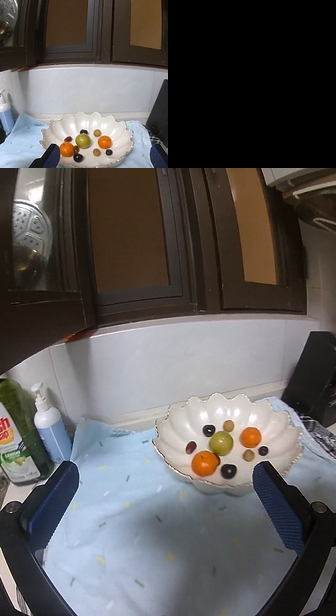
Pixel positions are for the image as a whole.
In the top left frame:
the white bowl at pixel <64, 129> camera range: 45 centimeters.
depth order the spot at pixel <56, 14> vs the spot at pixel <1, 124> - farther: The spot at pixel <56, 14>.
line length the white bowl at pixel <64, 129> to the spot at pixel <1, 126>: 28 centimeters.
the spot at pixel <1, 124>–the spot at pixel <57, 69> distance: 32 centimeters.
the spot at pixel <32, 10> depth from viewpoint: 44 centimeters.
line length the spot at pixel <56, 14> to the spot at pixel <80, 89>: 40 centimeters.
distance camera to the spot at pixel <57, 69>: 48 centimeters.
